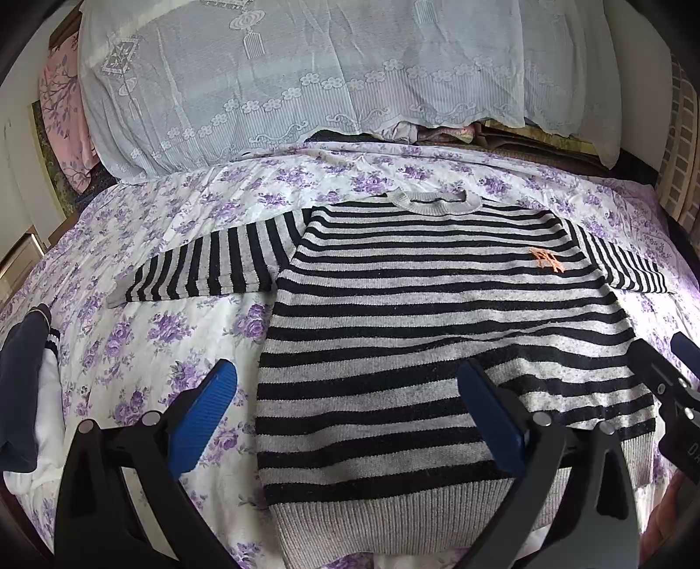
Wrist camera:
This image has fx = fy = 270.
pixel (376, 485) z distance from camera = 12.6 centimeters
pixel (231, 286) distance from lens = 27.9 centimeters
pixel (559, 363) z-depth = 16.8 centimeters
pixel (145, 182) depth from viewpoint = 69.4 centimeters
